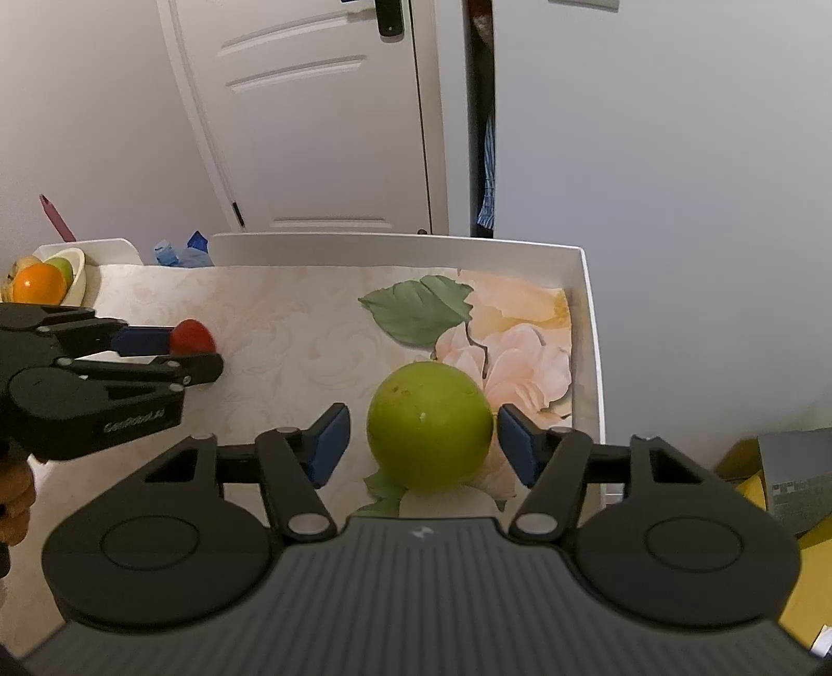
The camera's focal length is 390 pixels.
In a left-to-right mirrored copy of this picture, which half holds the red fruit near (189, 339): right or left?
right
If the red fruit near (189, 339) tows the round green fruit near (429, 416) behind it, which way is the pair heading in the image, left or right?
left
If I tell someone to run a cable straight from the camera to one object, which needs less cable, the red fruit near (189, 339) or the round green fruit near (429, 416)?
the round green fruit
